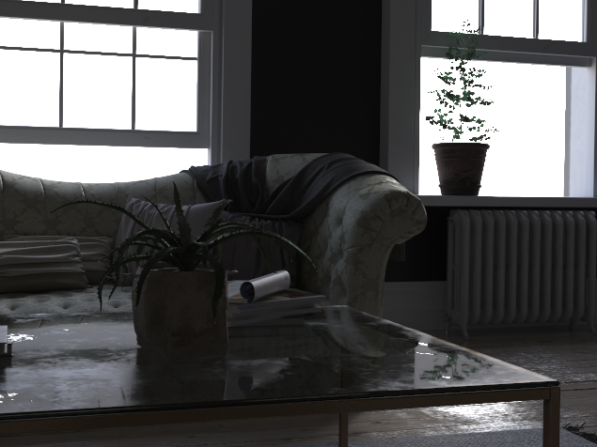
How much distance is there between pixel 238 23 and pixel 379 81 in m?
1.06

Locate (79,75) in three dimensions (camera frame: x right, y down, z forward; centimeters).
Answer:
(-130, -88, 486)

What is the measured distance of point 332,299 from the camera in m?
3.86

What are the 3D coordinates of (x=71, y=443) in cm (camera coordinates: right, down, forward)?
(-82, 80, 302)

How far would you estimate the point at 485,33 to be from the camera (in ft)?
18.7

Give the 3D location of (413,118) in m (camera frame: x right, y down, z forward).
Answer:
(0.75, -0.69, 5.48)

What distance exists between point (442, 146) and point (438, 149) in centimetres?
6

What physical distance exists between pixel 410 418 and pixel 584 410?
80 cm

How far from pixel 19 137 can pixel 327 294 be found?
6.82 feet

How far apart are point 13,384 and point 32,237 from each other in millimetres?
2642

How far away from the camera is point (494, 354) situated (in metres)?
4.92

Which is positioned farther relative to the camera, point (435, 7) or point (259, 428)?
point (435, 7)

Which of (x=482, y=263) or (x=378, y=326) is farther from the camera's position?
(x=482, y=263)

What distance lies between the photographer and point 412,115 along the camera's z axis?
5.47 m

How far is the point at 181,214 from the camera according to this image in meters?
1.85

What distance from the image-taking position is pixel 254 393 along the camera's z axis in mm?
1536

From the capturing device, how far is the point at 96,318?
233 cm

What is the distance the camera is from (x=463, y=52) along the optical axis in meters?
5.67

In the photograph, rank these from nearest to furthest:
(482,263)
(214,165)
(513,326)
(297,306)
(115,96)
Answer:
(297,306), (214,165), (115,96), (482,263), (513,326)

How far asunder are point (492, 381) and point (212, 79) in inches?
145

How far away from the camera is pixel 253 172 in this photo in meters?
4.48

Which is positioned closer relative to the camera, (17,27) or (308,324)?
(308,324)

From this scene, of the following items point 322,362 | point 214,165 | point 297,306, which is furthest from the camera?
point 214,165
